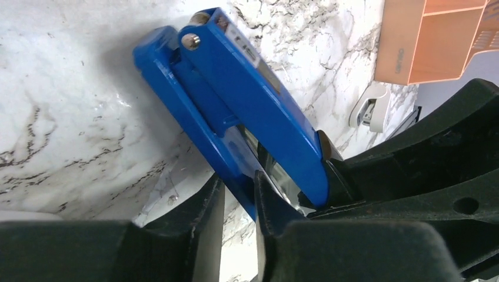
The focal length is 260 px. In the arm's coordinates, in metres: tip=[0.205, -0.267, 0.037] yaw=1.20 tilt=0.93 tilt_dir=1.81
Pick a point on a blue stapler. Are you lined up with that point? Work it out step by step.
Blue stapler: pixel (219, 88)
Spot straight below the gripper: (210, 162)
Gap right in the image ≈ -0.023 m (measured parallel to the ground, though from here the point appears right of the landing spot)
Gap up in the image ≈ 0.056 m
Image right, in the arm's axes = (cos(yaw), sin(yaw)) = (cos(1.20), sin(1.20)) = (0.362, 0.932)
Image up, in the arm's axes = (-sin(yaw), cos(yaw)) = (-0.932, 0.362)
Move = gap right * image right + gap up * image up = -0.023 * (0.362, 0.932) + 0.056 * (-0.932, 0.362) = (-0.061, -0.001) m
Target = tip + move = (0.205, -0.267) + (-0.061, -0.001) = (0.144, -0.268) m
Length of the move = sqrt((-0.061)^2 + (-0.001)^2) = 0.061 m
Lined up (within 0.02 m)? 0.061 >= 0.02, so no
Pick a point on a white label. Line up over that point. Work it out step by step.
White label: pixel (239, 41)
Spot straight below the gripper: (210, 162)
Gap right in the image ≈ -0.012 m (measured parallel to the ground, though from here the point appears right of the landing spot)
Gap up in the image ≈ 0.074 m
Image right, in the arm's axes = (cos(yaw), sin(yaw)) = (cos(1.20), sin(1.20)) = (0.362, 0.932)
Image up, in the arm's axes = (-sin(yaw), cos(yaw)) = (-0.932, 0.362)
Move = gap right * image right + gap up * image up = -0.012 * (0.362, 0.932) + 0.074 * (-0.932, 0.362) = (-0.073, 0.016) m
Target = tip + move = (0.205, -0.267) + (-0.073, 0.016) = (0.132, -0.251) m
Length of the move = sqrt((-0.073)^2 + 0.016^2) = 0.075 m
Lined up to begin with (within 0.02 m)? 0.075 >= 0.02, so no
